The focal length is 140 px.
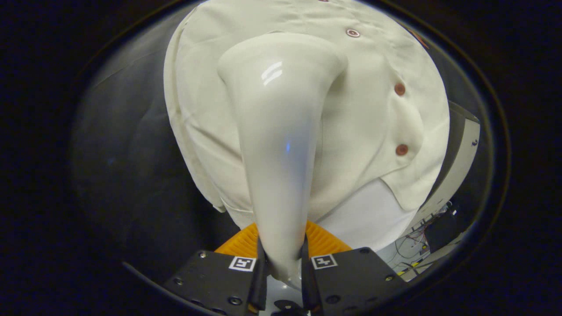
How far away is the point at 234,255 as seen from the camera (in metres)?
0.071

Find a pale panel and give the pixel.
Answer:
(461,153)

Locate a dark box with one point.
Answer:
(439,228)

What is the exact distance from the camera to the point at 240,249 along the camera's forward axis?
3.14 inches

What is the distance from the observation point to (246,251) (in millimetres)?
78

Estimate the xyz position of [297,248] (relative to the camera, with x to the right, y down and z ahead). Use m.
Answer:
(0.010, 0.070, 0.086)

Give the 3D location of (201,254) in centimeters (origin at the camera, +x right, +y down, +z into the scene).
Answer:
(-4.9, 6.2, 5.8)

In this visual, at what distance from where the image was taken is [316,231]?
0.105m

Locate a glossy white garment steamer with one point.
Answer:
[279, 145]

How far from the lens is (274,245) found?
0.084m

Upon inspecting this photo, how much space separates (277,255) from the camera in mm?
83

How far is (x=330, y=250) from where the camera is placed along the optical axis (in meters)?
0.076

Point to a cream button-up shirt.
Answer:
(369, 114)

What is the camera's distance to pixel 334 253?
0.065 metres
